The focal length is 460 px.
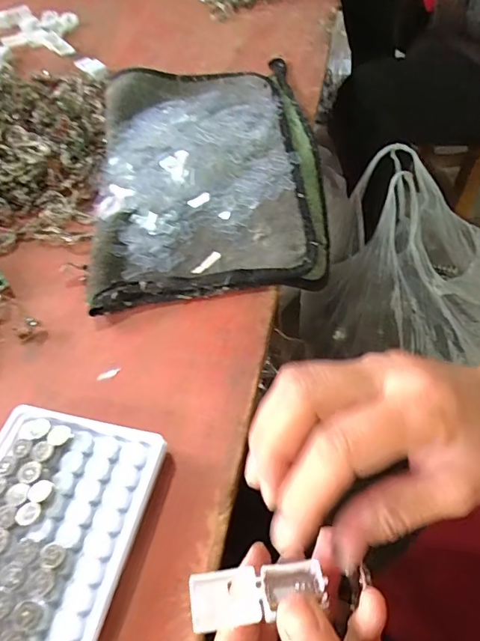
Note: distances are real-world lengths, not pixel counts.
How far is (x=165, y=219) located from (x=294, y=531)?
262 mm

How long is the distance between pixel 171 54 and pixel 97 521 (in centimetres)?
53.4

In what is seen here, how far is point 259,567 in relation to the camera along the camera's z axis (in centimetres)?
19.4

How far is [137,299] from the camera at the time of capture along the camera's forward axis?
0.330 meters

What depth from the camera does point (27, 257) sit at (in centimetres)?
37.3

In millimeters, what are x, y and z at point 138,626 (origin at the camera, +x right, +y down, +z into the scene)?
(-48, 144, 217)

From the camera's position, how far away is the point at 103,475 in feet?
0.818

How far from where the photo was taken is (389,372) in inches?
7.47

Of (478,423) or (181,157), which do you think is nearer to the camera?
(478,423)

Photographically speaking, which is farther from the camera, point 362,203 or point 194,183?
point 362,203

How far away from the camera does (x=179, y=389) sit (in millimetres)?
290

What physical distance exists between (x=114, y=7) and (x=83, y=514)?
0.672 meters

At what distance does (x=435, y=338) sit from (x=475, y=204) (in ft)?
1.591

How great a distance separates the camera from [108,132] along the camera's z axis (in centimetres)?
43.9

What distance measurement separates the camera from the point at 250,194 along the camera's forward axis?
0.377m

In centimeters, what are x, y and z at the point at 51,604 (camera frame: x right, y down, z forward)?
(-8.8, 13.2, 21.5)

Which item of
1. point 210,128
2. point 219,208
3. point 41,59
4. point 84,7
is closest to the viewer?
point 219,208

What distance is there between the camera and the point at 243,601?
7.32 inches

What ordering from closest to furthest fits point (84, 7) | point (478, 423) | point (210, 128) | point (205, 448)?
point (478, 423)
point (205, 448)
point (210, 128)
point (84, 7)

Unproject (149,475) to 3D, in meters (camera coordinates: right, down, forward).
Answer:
(-0.049, 0.084, 0.252)

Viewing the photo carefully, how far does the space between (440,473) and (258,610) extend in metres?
0.091

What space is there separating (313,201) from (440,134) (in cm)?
56.9
